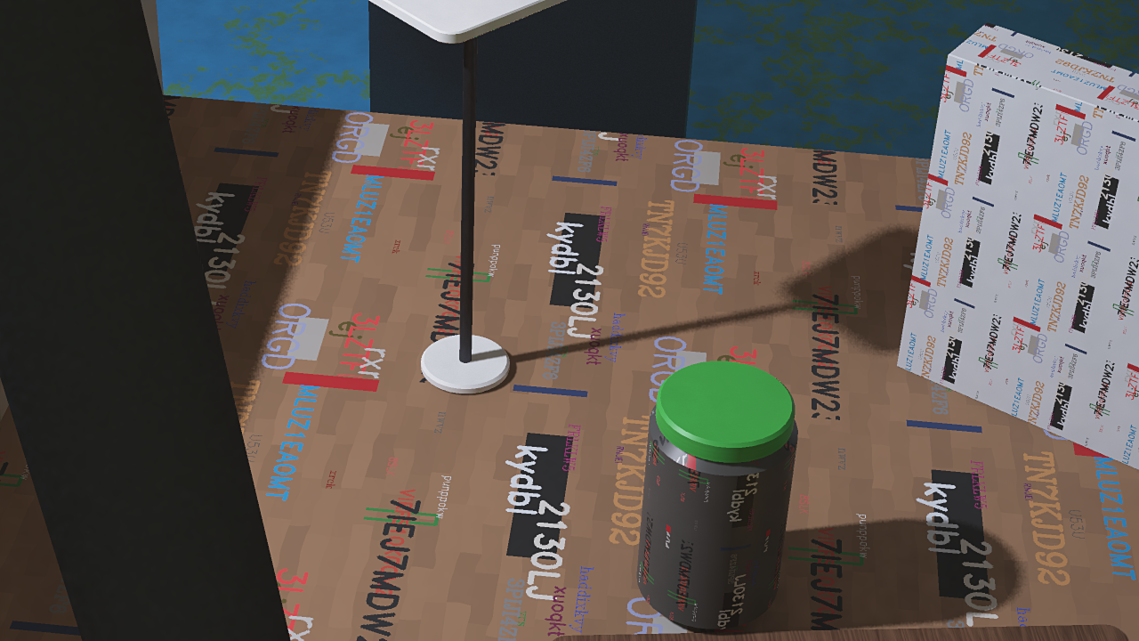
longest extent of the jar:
0.16 meters
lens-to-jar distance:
1.26 meters
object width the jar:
0.09 meters
